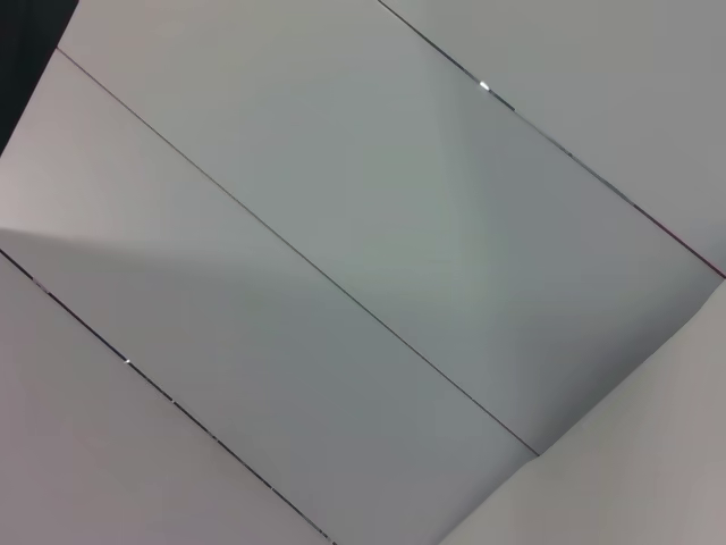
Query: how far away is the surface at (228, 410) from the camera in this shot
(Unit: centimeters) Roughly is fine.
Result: 115 centimeters
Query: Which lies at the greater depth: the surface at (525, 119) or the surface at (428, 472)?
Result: the surface at (428, 472)
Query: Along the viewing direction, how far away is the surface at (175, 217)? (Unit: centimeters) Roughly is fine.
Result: 107 centimeters
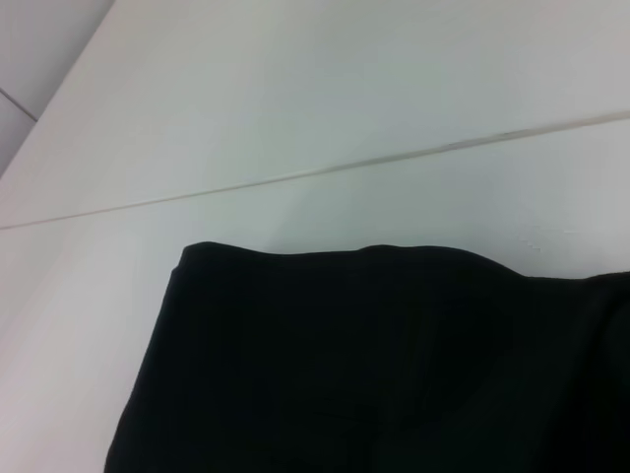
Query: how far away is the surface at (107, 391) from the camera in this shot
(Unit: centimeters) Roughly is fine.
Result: 37 centimeters
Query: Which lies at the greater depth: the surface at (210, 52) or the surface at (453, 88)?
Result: the surface at (210, 52)
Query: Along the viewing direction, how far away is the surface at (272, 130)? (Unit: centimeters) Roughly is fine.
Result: 44 centimeters
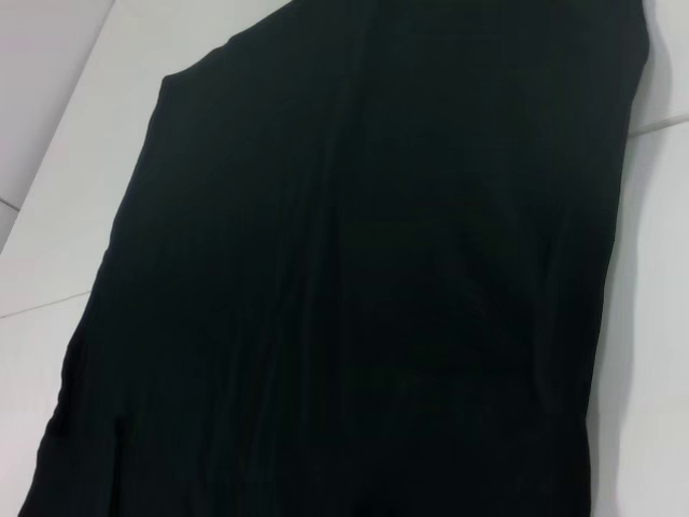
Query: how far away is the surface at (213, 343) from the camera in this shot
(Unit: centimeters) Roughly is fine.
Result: 48 centimeters
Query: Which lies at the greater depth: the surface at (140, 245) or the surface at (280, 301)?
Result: the surface at (140, 245)
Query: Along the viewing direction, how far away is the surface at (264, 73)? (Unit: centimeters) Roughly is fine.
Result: 63 centimeters
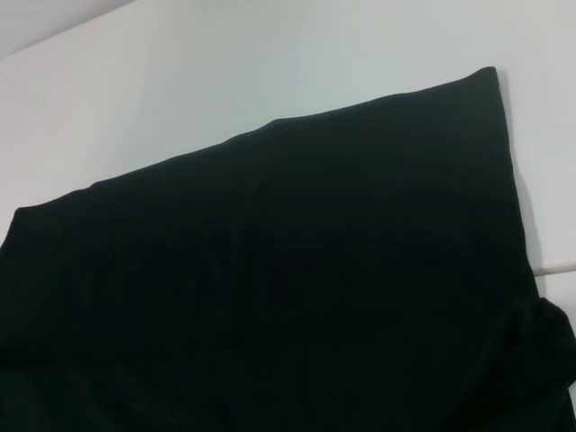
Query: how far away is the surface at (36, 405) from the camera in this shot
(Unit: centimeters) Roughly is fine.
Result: 44 centimeters
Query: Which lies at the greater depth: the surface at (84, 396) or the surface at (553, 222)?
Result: the surface at (84, 396)
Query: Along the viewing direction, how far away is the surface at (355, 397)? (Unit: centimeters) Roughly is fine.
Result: 33 centimeters
